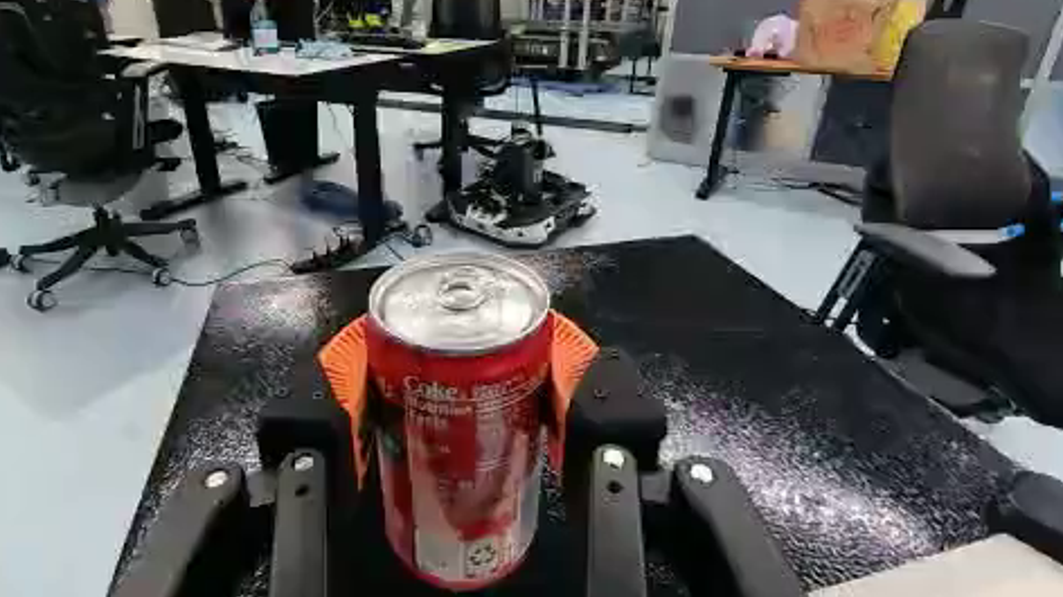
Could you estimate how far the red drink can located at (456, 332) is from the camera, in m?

0.147 meters

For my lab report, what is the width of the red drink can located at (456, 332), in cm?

4.9 centimeters

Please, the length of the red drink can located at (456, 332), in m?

0.113 meters

